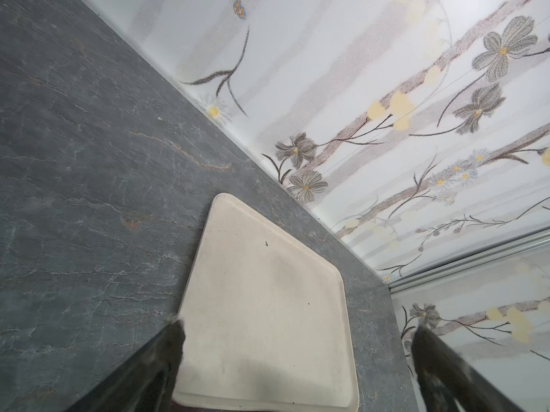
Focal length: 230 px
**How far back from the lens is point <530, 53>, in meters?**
Somewhere near 0.387 m.

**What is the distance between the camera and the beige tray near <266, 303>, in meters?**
Its depth is about 0.367 m.

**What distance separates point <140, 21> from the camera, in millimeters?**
It's 415 mm away.

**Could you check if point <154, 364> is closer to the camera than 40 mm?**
No.

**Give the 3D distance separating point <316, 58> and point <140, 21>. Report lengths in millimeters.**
Roughly 311 mm.

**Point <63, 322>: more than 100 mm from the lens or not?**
Yes.

